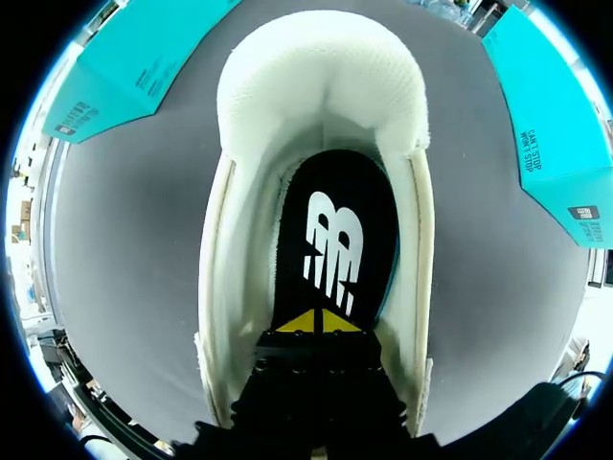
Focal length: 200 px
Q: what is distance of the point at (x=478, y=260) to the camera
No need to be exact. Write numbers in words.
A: One hundred thirty-six millimetres
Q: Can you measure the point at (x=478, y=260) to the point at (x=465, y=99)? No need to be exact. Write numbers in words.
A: One hundred sixty-five millimetres
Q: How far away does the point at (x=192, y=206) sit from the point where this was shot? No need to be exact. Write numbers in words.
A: One hundred thirty-seven millimetres
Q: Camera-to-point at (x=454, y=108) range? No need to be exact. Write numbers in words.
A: One hundred thirty-two millimetres
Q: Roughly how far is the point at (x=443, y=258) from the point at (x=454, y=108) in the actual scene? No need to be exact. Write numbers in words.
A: One hundred forty-four millimetres
